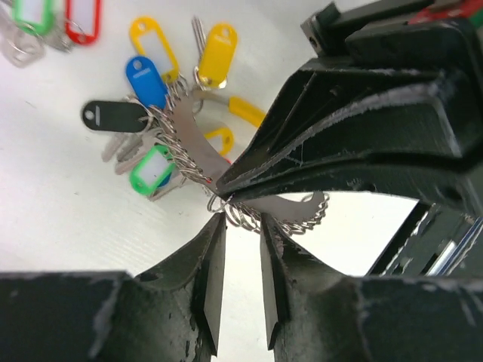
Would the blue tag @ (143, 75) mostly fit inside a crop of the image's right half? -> No.
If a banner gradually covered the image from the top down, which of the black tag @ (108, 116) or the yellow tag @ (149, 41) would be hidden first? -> The yellow tag.
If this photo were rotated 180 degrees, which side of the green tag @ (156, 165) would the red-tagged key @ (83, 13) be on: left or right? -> Right.
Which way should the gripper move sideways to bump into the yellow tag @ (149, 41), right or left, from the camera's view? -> Left.
